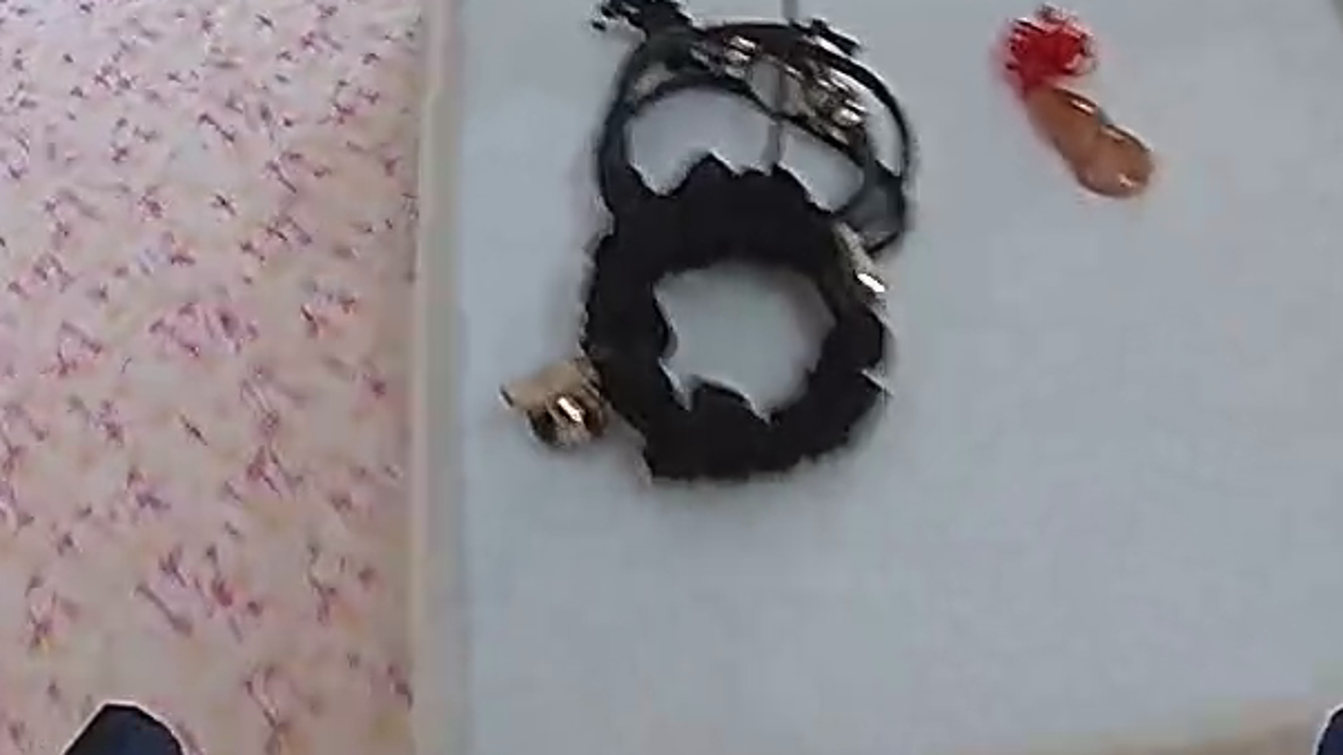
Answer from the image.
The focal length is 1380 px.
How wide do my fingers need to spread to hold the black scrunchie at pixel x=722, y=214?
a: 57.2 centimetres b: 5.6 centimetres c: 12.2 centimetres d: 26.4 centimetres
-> b
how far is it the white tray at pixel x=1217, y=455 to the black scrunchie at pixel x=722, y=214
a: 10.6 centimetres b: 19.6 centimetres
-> a
